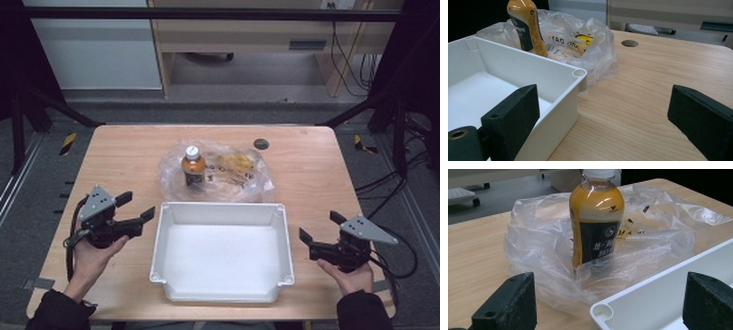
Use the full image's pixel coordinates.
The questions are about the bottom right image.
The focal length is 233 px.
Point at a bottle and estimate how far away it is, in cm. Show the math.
Location: (595, 215)
Endpoints: (569, 211), (624, 207)
Apparent size = √((624 - 569)² + (211 - 207)²) = 55 px
Physical size ≈ 5.6 cm
Depth = focal length · physical size / apparent size = 233 · 5.6 / 55 = 23.7 cm
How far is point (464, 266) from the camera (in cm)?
34.4
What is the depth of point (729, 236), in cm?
33.0
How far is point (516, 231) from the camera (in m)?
0.253
